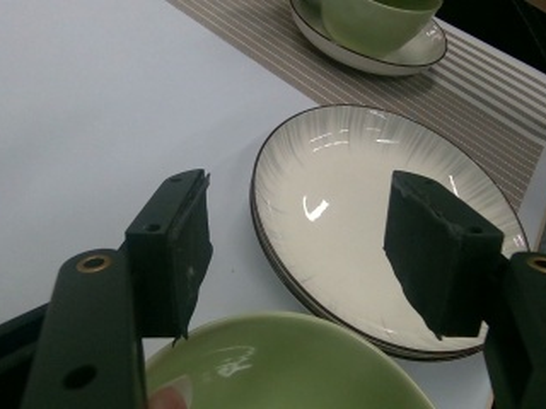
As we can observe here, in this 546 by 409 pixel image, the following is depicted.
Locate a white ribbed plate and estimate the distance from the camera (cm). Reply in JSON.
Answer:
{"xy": [340, 212], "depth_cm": 25.3}

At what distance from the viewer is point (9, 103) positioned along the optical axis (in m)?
0.263

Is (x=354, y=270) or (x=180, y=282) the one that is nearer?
(x=180, y=282)

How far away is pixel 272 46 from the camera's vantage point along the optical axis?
37.6 centimetres

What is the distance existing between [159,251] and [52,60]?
299 millimetres

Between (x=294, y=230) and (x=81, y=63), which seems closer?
(x=294, y=230)

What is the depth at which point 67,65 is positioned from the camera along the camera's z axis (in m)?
0.298

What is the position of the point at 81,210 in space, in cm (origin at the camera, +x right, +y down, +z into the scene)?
(-11.7, 0.4, 22.6)

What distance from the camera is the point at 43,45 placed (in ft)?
1.004

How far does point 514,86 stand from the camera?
44.0 cm

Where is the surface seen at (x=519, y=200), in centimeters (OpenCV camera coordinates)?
(21.7, -0.4, 32.2)

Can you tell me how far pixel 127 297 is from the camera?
6.5 cm

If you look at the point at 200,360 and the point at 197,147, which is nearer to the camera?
the point at 200,360

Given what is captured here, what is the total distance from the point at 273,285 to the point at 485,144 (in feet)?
0.881

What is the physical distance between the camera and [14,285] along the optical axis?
0.192m

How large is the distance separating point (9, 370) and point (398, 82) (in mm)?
401

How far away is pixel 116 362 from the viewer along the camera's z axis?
2.06 inches

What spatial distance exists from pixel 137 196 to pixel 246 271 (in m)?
0.086

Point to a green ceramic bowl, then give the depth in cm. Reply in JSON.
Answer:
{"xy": [280, 365], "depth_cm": 13.9}
